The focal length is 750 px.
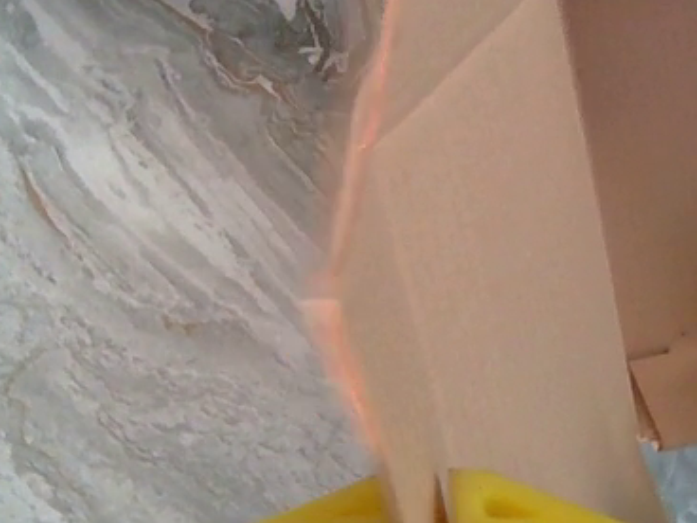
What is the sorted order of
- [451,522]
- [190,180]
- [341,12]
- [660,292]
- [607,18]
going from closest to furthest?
1. [451,522]
2. [607,18]
3. [660,292]
4. [190,180]
5. [341,12]

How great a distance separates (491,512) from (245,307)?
202 millimetres

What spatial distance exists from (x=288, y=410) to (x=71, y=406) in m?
0.076

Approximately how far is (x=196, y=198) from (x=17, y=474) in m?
0.103

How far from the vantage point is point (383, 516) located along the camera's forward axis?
0.257 ft

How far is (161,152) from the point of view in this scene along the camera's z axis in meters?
0.257

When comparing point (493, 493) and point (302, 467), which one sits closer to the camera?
point (493, 493)

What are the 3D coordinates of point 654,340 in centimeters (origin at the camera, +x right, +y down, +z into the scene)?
(10.6, 2.7, 24.9)

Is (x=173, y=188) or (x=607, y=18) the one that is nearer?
(x=607, y=18)

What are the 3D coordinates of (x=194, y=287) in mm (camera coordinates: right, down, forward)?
(-53, 9, 266)

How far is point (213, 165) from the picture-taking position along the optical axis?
0.266 metres

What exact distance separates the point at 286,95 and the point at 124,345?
10.5cm

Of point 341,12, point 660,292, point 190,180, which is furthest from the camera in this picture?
point 341,12

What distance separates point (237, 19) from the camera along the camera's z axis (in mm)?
267

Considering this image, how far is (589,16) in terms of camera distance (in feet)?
0.676

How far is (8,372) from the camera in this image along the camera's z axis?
0.788 feet

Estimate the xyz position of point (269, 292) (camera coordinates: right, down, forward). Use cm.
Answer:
(-2.8, 1.1, 27.9)

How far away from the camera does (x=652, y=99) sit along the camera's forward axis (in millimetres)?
214

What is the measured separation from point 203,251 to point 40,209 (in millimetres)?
54

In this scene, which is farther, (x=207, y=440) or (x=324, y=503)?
(x=207, y=440)

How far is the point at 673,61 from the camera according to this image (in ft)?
0.683

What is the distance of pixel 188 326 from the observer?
26.5 centimetres

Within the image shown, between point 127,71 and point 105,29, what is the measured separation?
0.015 metres
